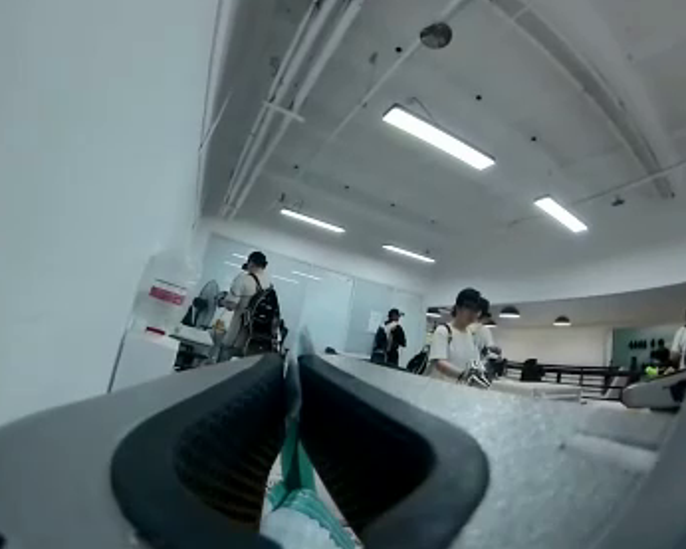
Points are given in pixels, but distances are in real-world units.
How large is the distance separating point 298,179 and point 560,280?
5.071 m

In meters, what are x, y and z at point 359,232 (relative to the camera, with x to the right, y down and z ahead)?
(0.357, -0.848, 6.169)

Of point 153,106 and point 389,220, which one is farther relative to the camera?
point 389,220

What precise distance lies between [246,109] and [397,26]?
7.019 feet

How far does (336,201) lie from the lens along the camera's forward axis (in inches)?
234.94

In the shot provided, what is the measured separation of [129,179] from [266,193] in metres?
4.999

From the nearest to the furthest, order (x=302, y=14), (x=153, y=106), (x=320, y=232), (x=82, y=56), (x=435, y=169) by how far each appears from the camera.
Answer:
(x=82, y=56) → (x=153, y=106) → (x=302, y=14) → (x=435, y=169) → (x=320, y=232)

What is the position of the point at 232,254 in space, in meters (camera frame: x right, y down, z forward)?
(-2.047, -0.329, 5.357)

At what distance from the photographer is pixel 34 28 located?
0.149 meters

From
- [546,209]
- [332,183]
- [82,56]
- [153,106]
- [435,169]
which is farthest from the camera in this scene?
[332,183]

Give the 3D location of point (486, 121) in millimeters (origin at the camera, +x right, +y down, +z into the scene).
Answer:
(1756, -1703, 3124)

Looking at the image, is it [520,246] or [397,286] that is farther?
[397,286]

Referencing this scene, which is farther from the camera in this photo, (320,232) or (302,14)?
(320,232)

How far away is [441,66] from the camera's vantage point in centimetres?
246.5

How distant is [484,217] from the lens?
536.2 cm

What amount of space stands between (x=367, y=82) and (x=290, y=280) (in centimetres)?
386.5

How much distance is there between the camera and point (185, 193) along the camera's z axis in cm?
205.1

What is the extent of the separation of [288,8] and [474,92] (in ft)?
6.838

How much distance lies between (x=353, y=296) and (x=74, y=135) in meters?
5.891

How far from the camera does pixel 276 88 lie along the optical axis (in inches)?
77.51

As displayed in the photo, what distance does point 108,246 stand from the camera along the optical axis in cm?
73.7

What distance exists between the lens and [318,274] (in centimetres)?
593.1

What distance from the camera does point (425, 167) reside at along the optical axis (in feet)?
13.971
